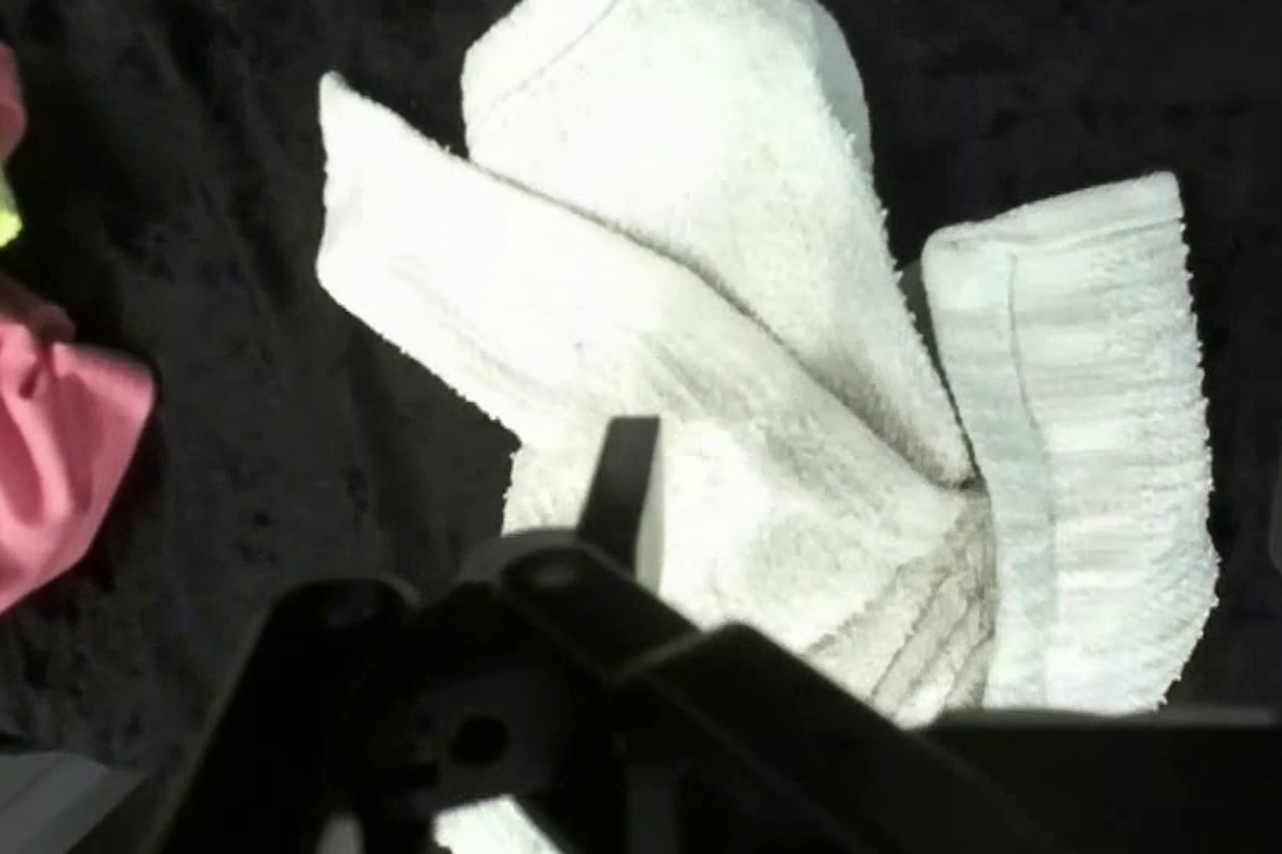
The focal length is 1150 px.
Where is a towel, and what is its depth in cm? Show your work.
Pixel: (1055, 279)
Opposite edges: (979, 467), (1205, 434)
Span in the image = sqrt((1205 - 979)^2 + (467 - 434)^2) = 228 px
True span ≈ 4.7 cm
Depth = focal length * true span / span in the image = 1150 * 4.7 / 228 = 23.7 cm
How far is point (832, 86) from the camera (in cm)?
22.0
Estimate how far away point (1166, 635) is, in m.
0.242
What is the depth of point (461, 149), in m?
0.282
